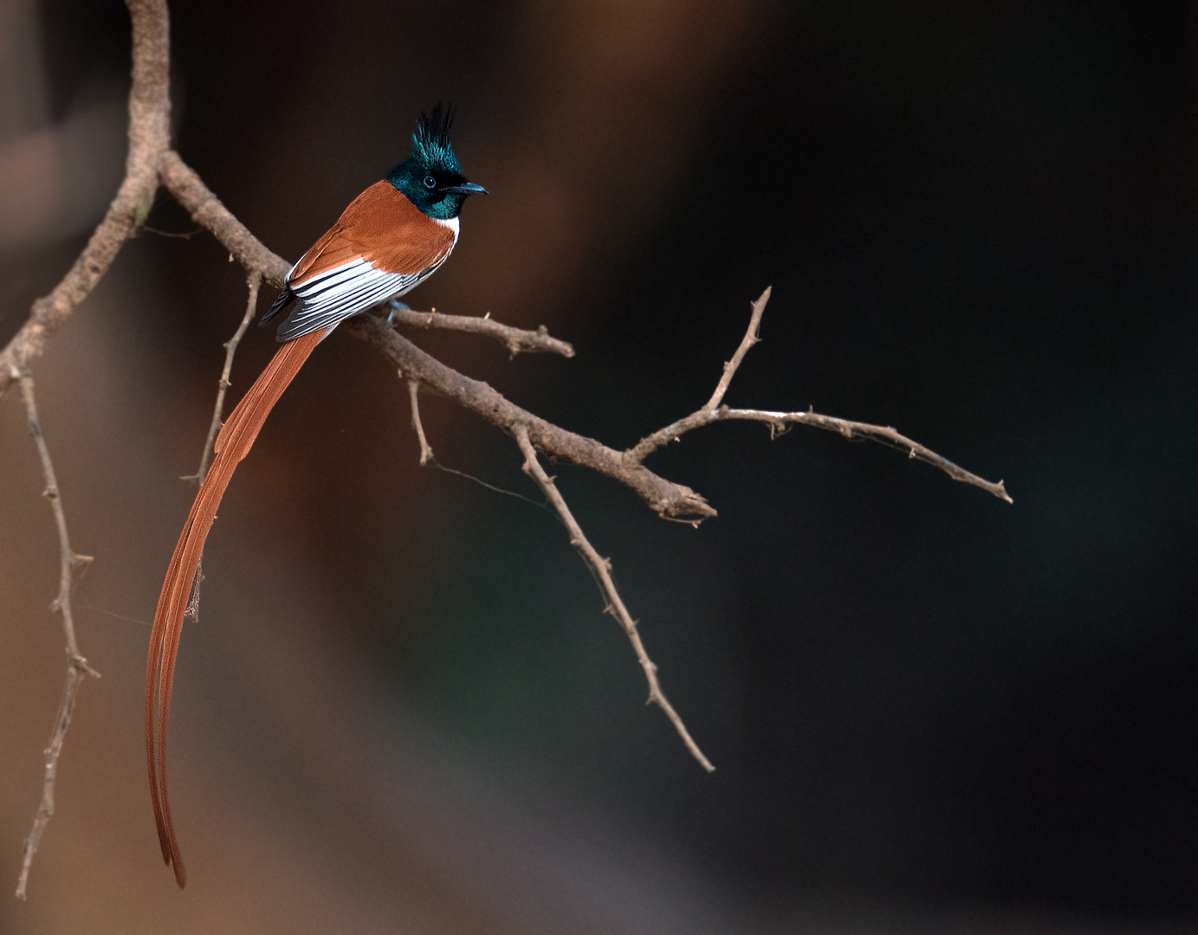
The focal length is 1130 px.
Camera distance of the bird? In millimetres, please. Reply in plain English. Its depth is about 509 millimetres.
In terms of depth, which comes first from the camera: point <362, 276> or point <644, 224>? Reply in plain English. Point <362, 276> is closer.
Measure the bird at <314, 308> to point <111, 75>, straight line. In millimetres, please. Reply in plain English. The distance is about 281 millimetres.
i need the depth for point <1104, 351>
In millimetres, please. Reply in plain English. The camera is 716 millimetres from point <1104, 351>.
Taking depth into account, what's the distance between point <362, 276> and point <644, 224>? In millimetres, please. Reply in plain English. That's roughly 274 millimetres.
